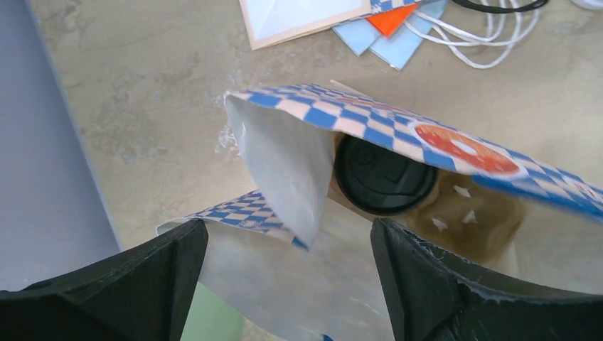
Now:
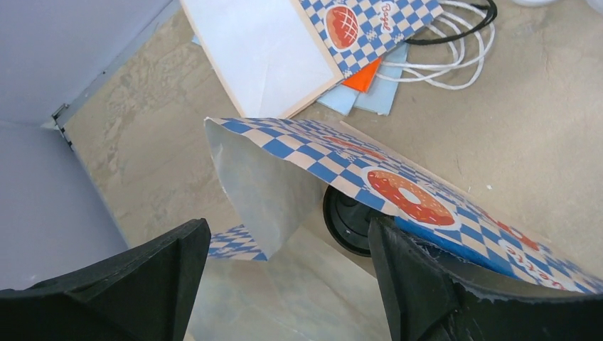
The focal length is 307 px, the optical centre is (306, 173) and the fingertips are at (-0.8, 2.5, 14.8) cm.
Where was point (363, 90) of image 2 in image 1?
[386, 34]
